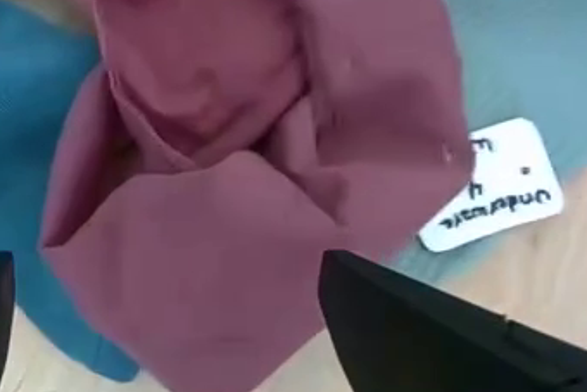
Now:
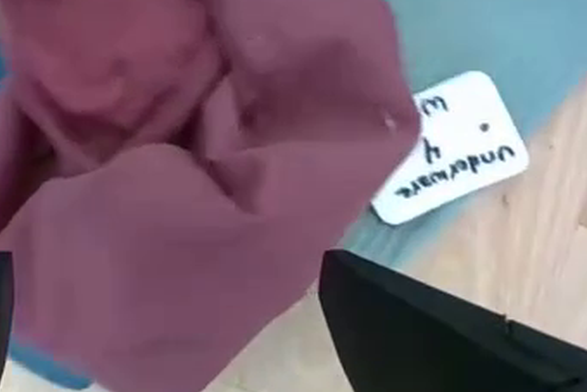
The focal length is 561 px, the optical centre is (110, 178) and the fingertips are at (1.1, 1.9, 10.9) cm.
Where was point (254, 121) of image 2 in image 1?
[326, 142]
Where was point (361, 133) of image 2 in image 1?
[424, 164]
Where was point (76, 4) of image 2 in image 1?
[166, 13]
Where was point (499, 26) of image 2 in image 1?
[550, 79]
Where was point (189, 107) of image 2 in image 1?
[267, 122]
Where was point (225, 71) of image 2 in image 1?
[305, 92]
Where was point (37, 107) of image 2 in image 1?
[127, 105]
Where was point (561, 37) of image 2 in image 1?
out of view
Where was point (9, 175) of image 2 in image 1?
[94, 165]
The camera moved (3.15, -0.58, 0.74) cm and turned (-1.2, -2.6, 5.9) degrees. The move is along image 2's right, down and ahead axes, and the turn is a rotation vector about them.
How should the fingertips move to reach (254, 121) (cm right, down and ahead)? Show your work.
In image 1: (326, 142)
Lens distortion: small
Without the rotation = (326, 142) rotated by (1.2, 2.6, -5.9) degrees = (351, 106)
Shift in x = 351 − 254 = 97 px
Pixels from centre = 351 − 110 = 241 px
Depth = (focal length × move right − pixels from centre × move ahead) ÷ shift = (561 × 3.15 − 241 × 0.74) ÷ 97 = (1767.15 − 178.34) ÷ 97 = 1588.81 ÷ 97 = 16.4 cm
Right of the camera = (x − centre x) × depth ÷ focal length = (254 − 110) × 16.4 ÷ 561 = 4.2 cm
Down from the camera = (y − centre y) × depth ÷ focal length = (121 − 178) × 16.4 ÷ 561 = -1.7 cm
Offset = (right, down, depth) − fingertips = (4.2, -1.7, 16.4) − (1.1, 1.9, 10.9) = (3.1, -3.6, 5.5) cm
Would closing now pinch that exact spot? no
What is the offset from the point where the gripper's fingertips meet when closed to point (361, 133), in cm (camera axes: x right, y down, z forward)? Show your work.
In image 1: (424, 164)
Lens distortion: small
Without the rotation = (424, 164) rotated by (1.2, 2.6, -5.9) degrees = (455, 117)
Shift in x = 455 − 361 = 94 px
Pixels from centre = 455 − 110 = 345 px
Depth = (focal length × move right − pixels from centre × move ahead) ÷ shift = (561 × 3.15 − 345 × 0.74) ÷ 94 = (1767.15 − 255.3) ÷ 94 = 1511.85 ÷ 94 = 16.1 cm
Right of the camera = (x − centre x) × depth ÷ focal length = (361 − 110) × 16.1 ÷ 561 = 7.2 cm
Down from the camera = (y − centre y) × depth ÷ focal length = (133 − 178) × 16.1 ÷ 561 = -1.3 cm
Offset = (right, down, depth) − fingertips = (7.2, -1.3, 16.1) − (1.1, 1.9, 10.9) = (6.1, -3.2, 5.2) cm
Would closing now pinch that exact spot? no
